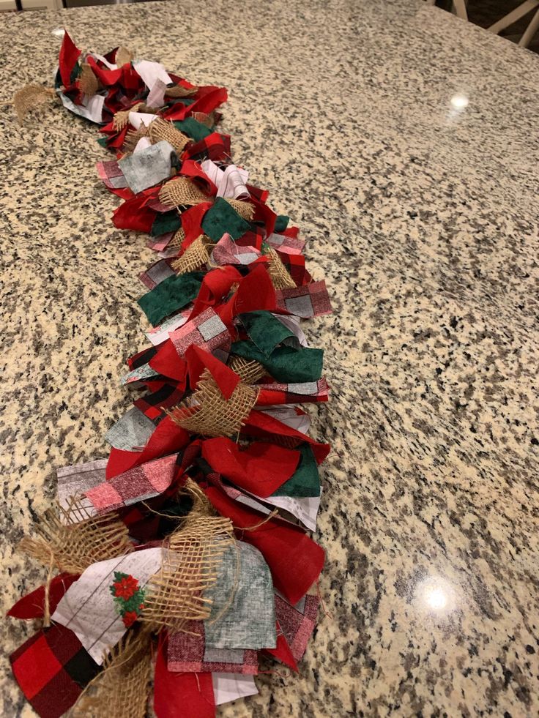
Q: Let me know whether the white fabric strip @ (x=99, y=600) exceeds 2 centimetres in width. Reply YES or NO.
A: YES.
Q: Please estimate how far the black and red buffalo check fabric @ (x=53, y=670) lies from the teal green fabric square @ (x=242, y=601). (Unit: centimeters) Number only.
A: 13.2
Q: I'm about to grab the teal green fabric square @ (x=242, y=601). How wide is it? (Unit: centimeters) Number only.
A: 4.8
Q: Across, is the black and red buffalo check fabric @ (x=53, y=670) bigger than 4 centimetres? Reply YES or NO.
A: YES.
